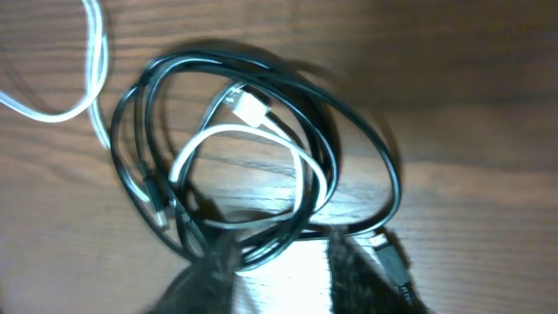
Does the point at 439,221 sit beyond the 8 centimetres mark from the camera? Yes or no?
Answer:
Yes.
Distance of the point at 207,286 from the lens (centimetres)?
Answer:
6.3 centimetres.
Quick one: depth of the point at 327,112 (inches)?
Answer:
5.6 inches.
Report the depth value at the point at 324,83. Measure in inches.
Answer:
5.5 inches.
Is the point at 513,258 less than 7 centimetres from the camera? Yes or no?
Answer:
No.
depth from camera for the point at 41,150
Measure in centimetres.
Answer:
20.0 centimetres.
